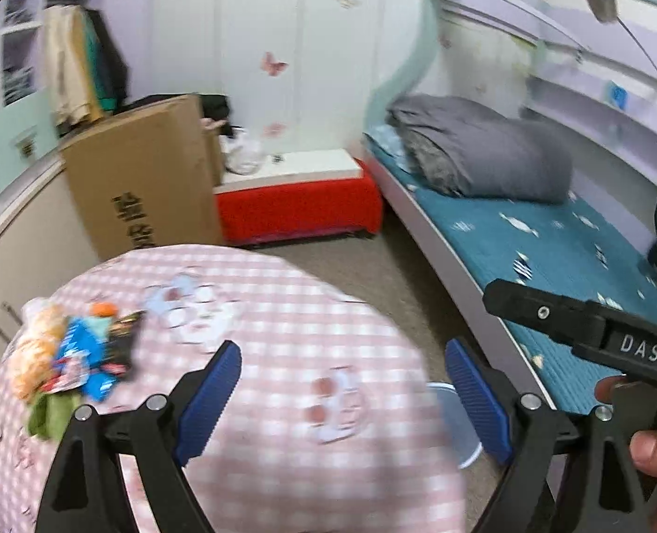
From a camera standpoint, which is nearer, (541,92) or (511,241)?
(511,241)

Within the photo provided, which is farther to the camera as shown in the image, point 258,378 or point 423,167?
point 423,167

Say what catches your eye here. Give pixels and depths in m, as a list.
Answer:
- pink checked tablecloth [293,327]: 0.263 m

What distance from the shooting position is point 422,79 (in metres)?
1.286

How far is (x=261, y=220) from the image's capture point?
4.302ft

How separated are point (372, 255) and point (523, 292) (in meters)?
1.340

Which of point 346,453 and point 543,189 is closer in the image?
point 346,453

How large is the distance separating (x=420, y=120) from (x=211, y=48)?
1.065m

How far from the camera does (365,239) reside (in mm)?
1538

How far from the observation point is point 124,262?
1.082 ft

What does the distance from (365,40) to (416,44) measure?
0.285m

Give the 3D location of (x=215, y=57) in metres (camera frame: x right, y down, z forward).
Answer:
(-0.558, -1.001, 1.036)

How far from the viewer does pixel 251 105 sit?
125.7 cm

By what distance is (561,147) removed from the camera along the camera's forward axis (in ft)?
3.156

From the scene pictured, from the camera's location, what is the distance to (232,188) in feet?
3.970

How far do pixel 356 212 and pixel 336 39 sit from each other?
912 millimetres

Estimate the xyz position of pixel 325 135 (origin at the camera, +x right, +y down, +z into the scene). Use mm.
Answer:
(-22, -709, 1452)

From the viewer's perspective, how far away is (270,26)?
3.259ft
